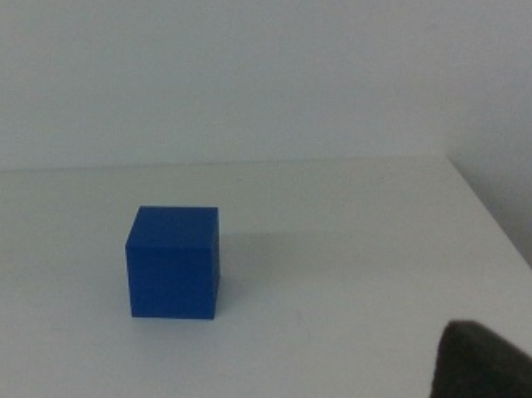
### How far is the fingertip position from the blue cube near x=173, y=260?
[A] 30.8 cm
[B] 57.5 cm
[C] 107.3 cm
A

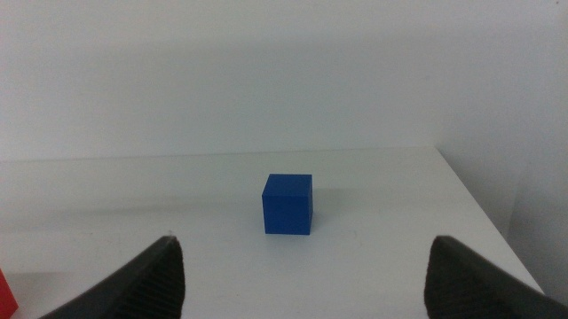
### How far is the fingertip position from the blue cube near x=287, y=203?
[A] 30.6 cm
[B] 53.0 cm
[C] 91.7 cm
A

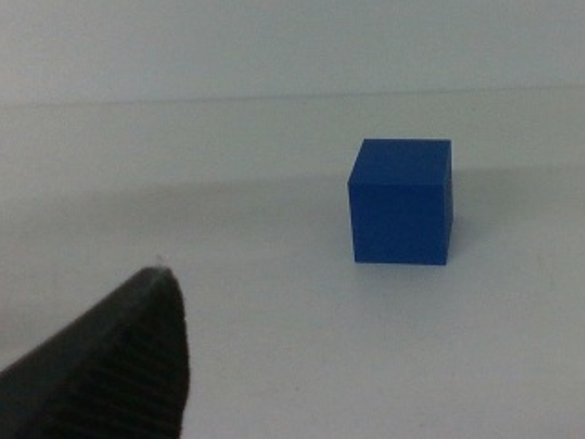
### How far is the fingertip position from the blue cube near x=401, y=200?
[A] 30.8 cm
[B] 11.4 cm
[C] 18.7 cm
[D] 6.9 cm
A

